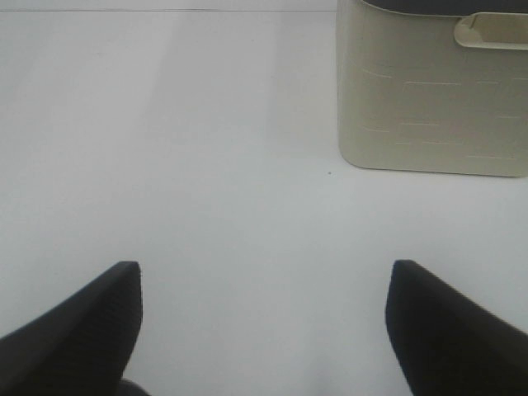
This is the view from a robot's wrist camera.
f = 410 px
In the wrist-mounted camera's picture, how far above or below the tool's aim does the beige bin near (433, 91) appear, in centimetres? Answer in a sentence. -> Viewed through the wrist-mounted camera, the beige bin near (433, 91) is displaced vertically from the gripper's boresight by 1.8 centimeters up.
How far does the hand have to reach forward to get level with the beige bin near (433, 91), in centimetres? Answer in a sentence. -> Along the tool axis, the beige bin near (433, 91) sits beyond the tool tip by 26.1 centimeters.
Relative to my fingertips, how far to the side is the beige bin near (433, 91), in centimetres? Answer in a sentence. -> The arm's lateral step to align the jaws with the beige bin near (433, 91) is 15.2 centimeters to the right.
